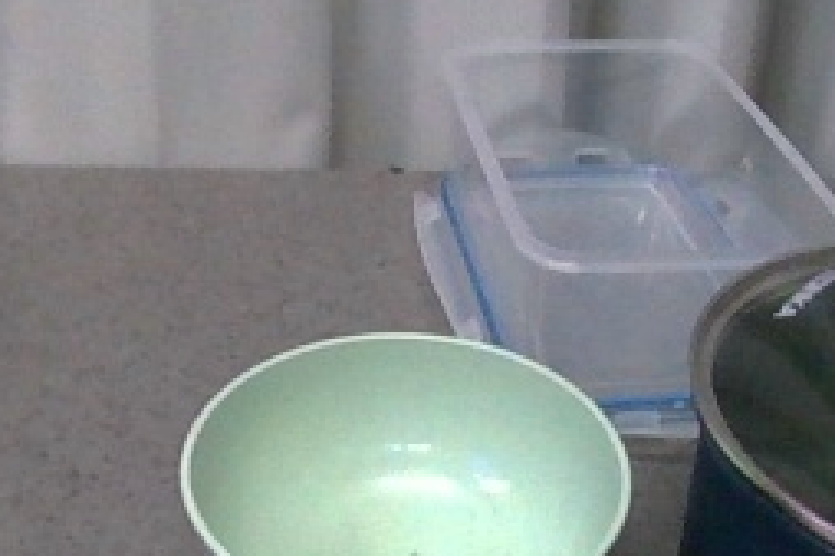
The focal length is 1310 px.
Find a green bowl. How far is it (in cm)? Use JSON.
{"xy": [405, 505], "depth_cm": 45.5}
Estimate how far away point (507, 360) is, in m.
0.450
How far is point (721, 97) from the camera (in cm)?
65.6
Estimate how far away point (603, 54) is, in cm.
68.3
